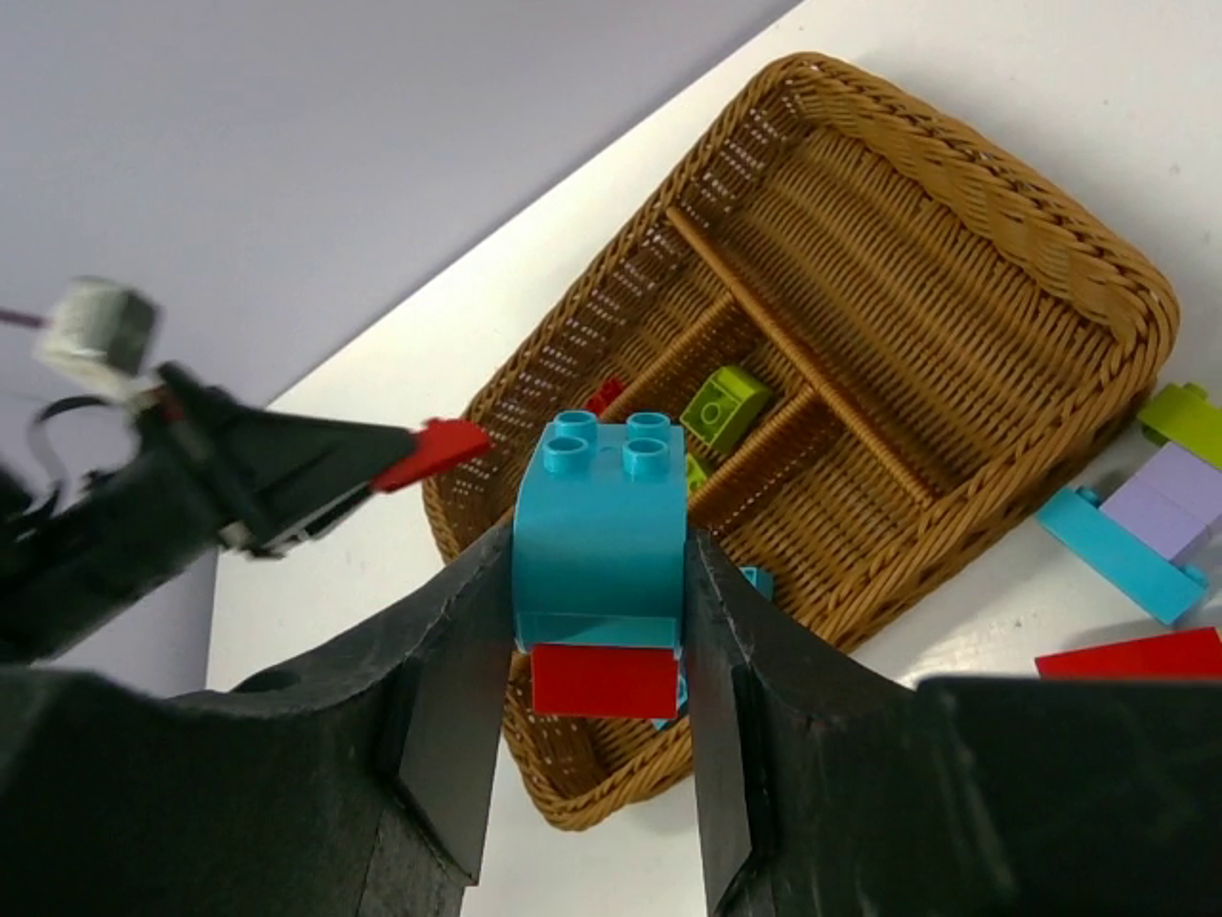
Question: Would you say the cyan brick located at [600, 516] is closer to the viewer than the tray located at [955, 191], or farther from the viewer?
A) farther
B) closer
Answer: B) closer

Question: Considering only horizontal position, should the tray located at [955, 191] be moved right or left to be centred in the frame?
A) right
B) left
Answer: B) left

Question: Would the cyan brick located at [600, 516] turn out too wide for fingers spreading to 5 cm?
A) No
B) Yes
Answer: A) No

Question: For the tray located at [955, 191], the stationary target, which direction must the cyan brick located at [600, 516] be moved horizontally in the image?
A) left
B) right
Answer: B) right

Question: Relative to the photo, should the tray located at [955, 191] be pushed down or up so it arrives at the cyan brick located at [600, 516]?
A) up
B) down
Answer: B) down

